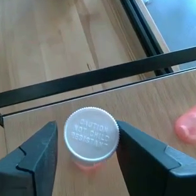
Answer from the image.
To grasp the upright pink white-capped medicine bottle at (91, 138), the gripper must open about 2.6 cm.
From the viewpoint of this photo, the upright pink white-capped medicine bottle at (91, 138) is 9.4 cm away.
